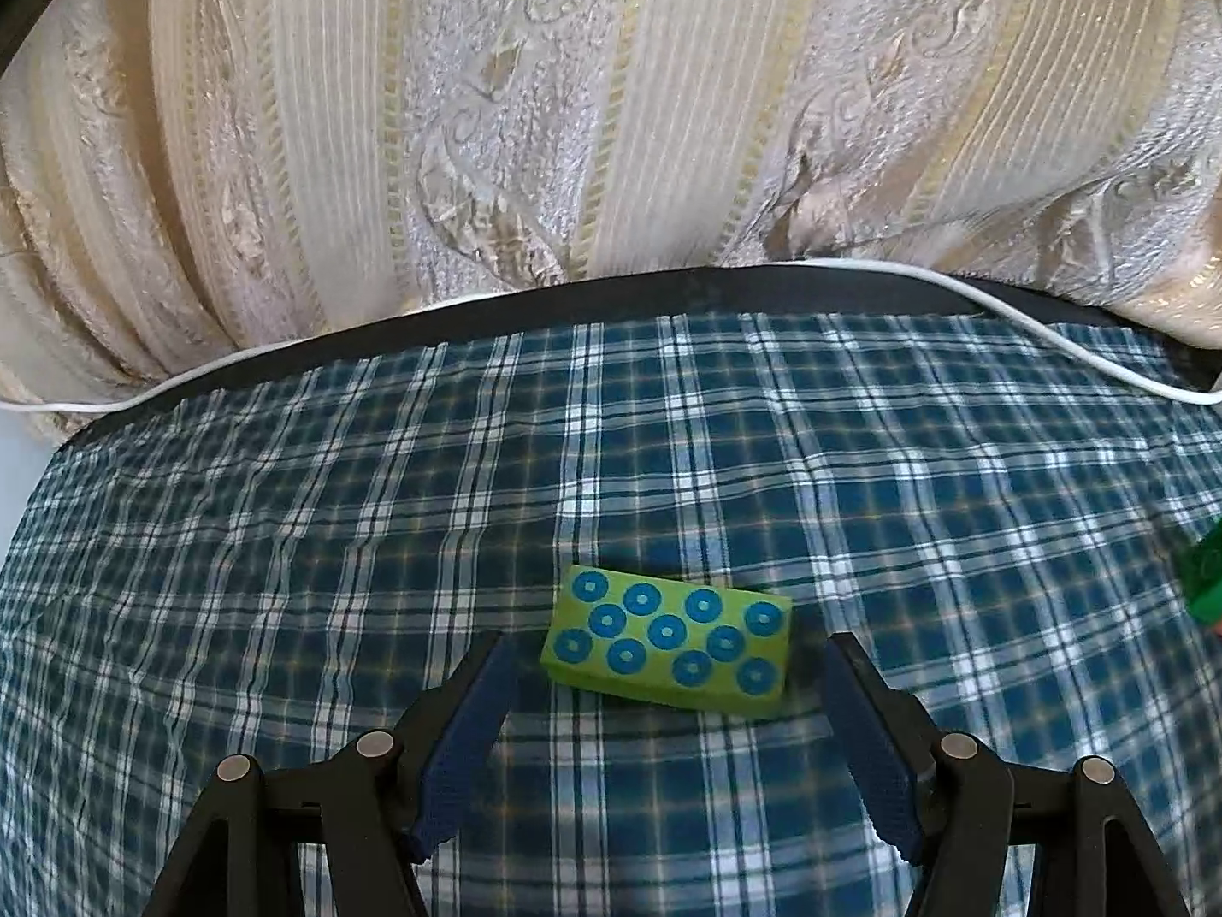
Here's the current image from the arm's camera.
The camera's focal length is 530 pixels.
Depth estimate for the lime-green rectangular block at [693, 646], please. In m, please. ~0.126 meters
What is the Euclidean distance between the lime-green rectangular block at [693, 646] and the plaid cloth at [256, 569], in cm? ~16.9 centimeters
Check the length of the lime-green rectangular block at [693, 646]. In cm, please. ~6.0 centimeters
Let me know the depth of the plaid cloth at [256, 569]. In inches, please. ~6.3 inches
